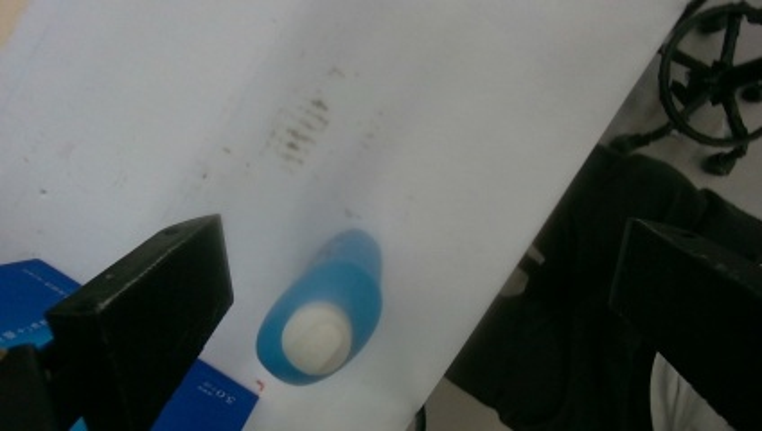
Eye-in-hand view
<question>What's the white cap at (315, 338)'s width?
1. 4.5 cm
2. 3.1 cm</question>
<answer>2. 3.1 cm</answer>
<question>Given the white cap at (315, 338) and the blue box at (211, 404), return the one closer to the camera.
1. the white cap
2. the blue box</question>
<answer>1. the white cap</answer>
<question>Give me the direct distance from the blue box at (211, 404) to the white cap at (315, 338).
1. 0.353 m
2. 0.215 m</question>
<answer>2. 0.215 m</answer>
